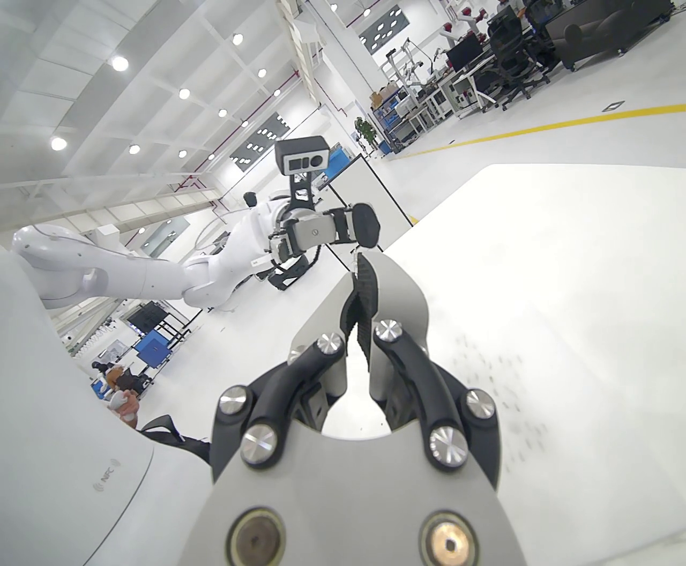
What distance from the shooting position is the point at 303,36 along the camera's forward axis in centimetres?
463.6

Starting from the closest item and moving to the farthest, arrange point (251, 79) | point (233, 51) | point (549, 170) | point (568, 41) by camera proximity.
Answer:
point (549, 170) < point (568, 41) < point (233, 51) < point (251, 79)

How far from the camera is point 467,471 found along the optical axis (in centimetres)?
5.4

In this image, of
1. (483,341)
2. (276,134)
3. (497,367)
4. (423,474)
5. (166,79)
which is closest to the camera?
(423,474)

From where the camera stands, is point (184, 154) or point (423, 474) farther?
point (184, 154)

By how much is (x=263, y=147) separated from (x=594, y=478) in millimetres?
7412

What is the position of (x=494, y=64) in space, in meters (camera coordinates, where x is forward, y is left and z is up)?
(3.656, -2.239, 3.115)

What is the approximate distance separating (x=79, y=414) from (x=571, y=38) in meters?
4.590

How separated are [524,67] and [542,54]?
0.908ft

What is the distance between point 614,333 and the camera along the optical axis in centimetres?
20.4

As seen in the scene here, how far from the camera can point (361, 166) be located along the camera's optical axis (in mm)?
2348

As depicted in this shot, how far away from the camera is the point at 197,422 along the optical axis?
274.8cm

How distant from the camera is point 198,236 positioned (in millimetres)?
5977

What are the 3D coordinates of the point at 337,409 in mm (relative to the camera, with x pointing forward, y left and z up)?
(391, 13, -215)

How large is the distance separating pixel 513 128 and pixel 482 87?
1842 mm

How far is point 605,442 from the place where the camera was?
159 millimetres

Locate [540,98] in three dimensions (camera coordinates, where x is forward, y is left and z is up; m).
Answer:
(2.945, -2.365, 2.103)

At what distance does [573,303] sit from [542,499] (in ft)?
0.594

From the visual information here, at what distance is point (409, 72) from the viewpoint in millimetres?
5690

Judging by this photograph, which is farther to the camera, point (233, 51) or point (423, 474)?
point (233, 51)

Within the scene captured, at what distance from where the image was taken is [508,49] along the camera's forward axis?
3305 millimetres

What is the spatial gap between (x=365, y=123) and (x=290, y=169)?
6.979 m

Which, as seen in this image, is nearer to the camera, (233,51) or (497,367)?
(497,367)
